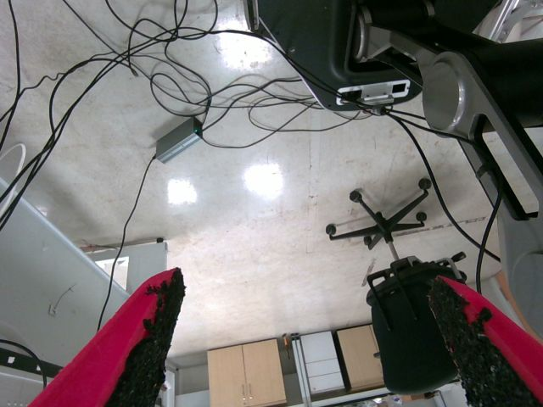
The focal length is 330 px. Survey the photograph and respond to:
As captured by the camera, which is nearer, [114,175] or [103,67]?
[103,67]

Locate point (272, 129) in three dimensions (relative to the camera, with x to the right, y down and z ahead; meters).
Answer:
(-0.018, -0.331, 1.417)

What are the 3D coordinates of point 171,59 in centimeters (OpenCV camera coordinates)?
(-35.3, -49.3, 110.0)

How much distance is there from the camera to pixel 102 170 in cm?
145.3

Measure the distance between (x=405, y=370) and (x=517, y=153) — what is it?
1.441m

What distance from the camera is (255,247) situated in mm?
2237

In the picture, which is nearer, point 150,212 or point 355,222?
point 150,212

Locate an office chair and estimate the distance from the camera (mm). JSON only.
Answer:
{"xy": [385, 224], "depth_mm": 1988}

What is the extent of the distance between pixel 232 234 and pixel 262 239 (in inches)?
8.63

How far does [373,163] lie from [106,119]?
124.4 cm

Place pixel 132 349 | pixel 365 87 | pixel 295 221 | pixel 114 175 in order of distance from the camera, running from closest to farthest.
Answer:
pixel 132 349
pixel 365 87
pixel 114 175
pixel 295 221

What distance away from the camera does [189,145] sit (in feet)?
4.178

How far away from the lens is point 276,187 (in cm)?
175.0

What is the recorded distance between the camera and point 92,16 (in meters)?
0.956

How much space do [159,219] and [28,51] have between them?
97.5 centimetres

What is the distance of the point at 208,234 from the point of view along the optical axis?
2.008 meters

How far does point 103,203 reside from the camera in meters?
1.629

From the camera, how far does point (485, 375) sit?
7.7cm
